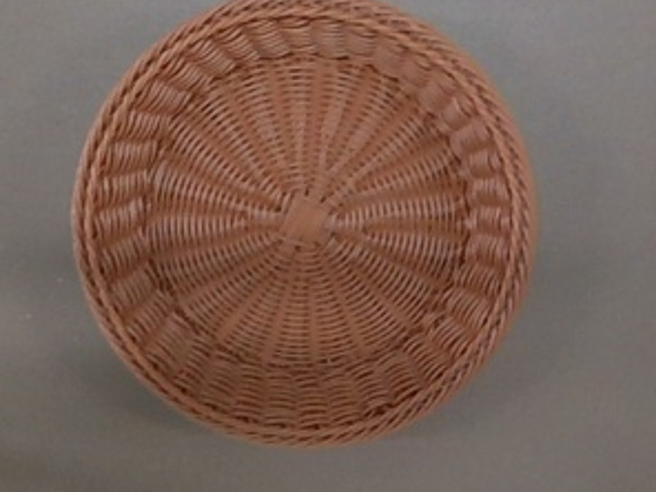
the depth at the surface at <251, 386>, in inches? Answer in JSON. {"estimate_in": 23.4}
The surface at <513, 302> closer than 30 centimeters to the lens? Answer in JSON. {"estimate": false}
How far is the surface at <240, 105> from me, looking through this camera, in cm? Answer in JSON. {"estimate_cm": 57.3}
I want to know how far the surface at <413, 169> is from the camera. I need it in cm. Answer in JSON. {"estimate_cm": 58.2}
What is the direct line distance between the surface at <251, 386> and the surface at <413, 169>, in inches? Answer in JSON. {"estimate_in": 7.3}
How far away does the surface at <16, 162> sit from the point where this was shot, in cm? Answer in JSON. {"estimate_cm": 59.2}
